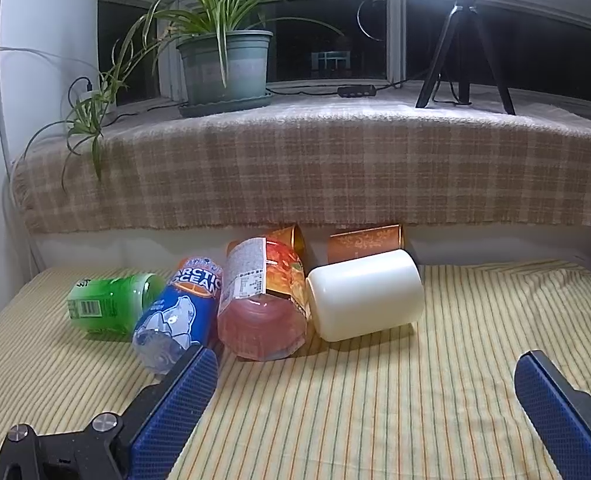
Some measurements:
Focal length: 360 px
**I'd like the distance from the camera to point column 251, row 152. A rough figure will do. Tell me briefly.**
Roughly 0.40 m.

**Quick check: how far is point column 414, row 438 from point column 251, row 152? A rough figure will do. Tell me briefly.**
roughly 0.33 m

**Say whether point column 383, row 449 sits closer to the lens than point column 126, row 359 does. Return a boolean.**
True

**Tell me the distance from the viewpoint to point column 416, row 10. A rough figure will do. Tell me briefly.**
Approximately 0.91 m.

